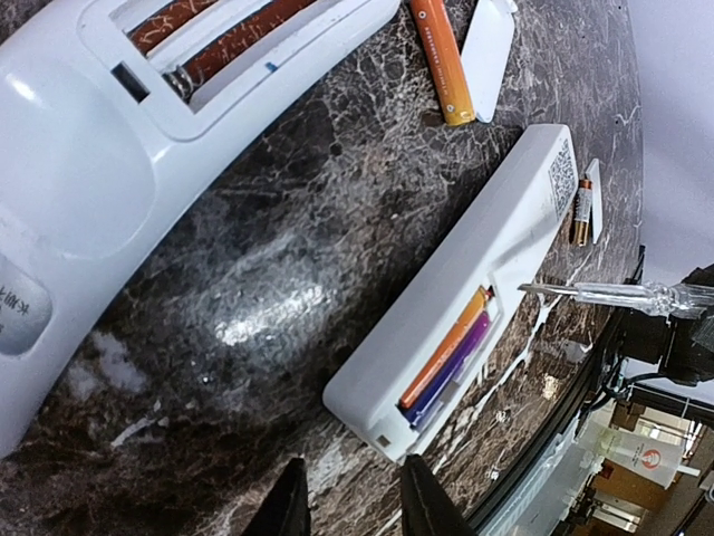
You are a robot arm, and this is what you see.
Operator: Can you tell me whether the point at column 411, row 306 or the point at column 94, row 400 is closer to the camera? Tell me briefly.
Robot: I'd say the point at column 94, row 400.
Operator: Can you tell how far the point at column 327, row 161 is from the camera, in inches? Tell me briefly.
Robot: Looks like 3.6 inches.
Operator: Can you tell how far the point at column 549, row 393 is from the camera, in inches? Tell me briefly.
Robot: I'd estimate 10.0 inches.
